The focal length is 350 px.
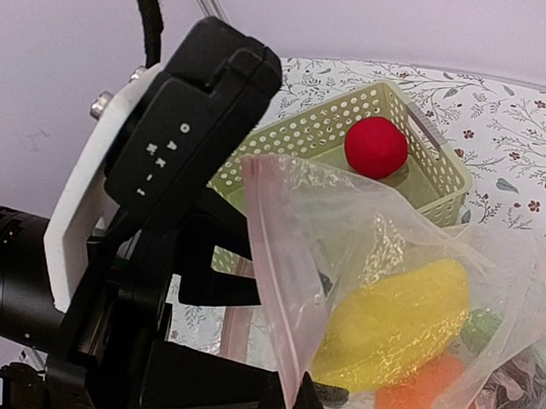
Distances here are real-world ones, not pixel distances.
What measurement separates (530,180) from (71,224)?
1.534 ft

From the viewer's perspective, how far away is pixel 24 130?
1.495 ft

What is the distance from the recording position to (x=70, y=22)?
462 millimetres

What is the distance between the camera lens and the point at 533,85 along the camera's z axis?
432 mm

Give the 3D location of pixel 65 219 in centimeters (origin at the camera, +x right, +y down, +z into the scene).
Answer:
(-5.5, 0.4, 8.0)

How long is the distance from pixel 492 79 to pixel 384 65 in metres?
0.198

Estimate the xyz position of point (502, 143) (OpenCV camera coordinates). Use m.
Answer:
(0.315, -0.085, 0.396)

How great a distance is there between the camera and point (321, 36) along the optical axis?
62.5cm

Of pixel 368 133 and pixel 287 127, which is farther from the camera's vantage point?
pixel 287 127

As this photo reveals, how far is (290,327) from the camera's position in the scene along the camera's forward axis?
91mm

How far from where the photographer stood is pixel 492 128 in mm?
416

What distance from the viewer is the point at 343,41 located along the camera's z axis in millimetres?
608

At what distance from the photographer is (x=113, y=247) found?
0.110 meters

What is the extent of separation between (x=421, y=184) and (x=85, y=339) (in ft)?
1.349

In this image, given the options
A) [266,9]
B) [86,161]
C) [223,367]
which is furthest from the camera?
[266,9]

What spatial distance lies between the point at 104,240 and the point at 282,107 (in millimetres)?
529

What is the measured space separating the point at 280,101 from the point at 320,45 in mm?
160

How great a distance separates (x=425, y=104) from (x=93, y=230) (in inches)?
20.09

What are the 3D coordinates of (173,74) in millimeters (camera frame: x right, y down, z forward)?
(-21, -27, 67)

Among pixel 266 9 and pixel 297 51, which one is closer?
pixel 266 9

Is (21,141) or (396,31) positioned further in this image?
(396,31)

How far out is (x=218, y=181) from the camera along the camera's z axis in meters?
0.496

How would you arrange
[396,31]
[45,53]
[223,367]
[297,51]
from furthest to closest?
[297,51] → [396,31] → [45,53] → [223,367]
